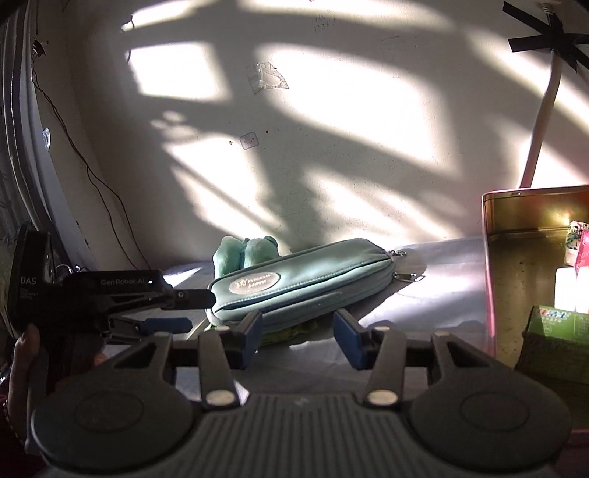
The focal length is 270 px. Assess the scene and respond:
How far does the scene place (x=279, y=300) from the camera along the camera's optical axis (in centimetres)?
27.1

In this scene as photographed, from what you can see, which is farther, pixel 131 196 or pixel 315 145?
pixel 131 196

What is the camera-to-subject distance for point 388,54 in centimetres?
26.5

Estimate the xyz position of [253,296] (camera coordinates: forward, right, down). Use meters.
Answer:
(0.280, -0.050, 0.044)

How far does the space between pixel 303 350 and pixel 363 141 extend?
0.276m

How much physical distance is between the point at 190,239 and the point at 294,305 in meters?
0.447

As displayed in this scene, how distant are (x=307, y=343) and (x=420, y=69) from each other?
0.348m

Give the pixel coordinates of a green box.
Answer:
[552,324]

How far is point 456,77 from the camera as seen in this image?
243mm

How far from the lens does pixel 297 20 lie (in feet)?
0.910

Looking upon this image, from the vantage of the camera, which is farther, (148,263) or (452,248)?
(148,263)

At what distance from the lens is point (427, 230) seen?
0.371 m

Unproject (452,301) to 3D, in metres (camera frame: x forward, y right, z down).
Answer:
(0.241, 0.151, 0.048)

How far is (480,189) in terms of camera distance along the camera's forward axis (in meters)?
0.304

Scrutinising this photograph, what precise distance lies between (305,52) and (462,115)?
22.5cm

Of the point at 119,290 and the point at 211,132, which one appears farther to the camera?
the point at 211,132

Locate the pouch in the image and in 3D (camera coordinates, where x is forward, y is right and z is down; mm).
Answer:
(306,279), at (294, 5, 28)

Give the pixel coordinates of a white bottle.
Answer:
(567,291)

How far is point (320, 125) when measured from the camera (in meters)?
0.357

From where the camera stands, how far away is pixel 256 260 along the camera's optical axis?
0.426 m
